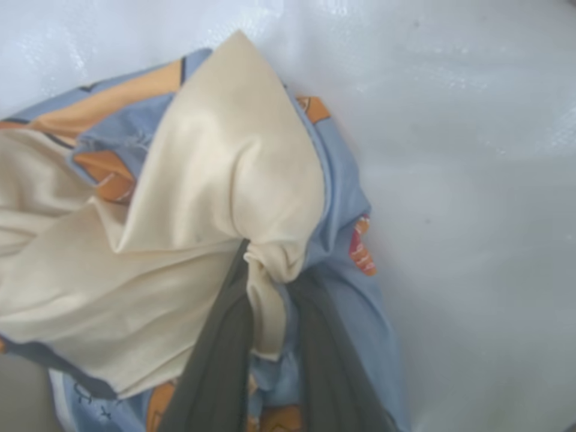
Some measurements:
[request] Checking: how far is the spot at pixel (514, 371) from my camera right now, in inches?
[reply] around 8.0 in
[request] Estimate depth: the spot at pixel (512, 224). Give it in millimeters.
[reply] around 186 mm
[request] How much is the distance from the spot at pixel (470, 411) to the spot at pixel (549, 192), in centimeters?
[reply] around 16.2 cm
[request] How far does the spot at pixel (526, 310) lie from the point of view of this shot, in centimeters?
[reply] around 19.5 cm
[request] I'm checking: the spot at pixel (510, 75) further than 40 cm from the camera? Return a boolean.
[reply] false
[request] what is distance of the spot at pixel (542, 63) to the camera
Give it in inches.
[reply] around 6.5 in
